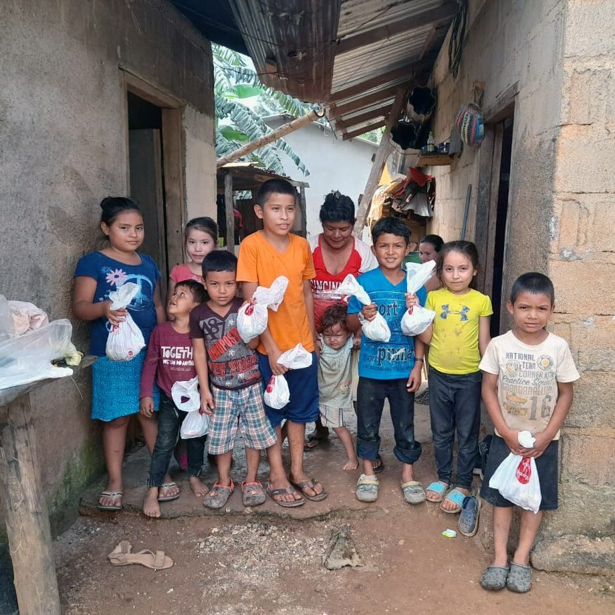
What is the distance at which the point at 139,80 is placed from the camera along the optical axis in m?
3.81

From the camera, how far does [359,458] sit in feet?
11.4

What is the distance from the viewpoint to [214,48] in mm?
18656

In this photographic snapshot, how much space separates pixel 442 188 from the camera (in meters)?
6.82

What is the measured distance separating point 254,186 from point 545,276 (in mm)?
8557

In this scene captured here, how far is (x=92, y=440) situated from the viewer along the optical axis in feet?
11.0

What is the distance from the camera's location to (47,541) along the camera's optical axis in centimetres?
215

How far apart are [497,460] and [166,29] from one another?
388 cm

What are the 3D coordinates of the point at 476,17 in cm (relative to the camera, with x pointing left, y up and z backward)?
(-142, 244, -457)

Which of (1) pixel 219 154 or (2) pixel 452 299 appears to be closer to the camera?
(2) pixel 452 299

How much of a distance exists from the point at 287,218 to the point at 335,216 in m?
0.41

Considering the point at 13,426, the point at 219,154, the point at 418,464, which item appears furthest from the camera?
the point at 219,154

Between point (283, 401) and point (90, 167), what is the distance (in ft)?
5.85

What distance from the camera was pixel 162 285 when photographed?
4.82 meters

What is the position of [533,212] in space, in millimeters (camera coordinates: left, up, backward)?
(-1141, 478, -2748)

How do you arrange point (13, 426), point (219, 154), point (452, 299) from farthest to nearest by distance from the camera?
point (219, 154) → point (452, 299) → point (13, 426)

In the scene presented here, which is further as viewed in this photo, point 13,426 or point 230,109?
point 230,109

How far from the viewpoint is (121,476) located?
3359 mm

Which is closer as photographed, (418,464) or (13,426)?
(13,426)

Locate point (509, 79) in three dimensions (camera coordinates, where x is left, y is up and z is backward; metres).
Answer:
(-1.25, 1.41, -3.36)

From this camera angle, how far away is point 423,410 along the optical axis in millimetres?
4797

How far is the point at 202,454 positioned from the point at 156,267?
1190 millimetres

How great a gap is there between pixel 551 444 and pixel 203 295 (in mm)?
1965
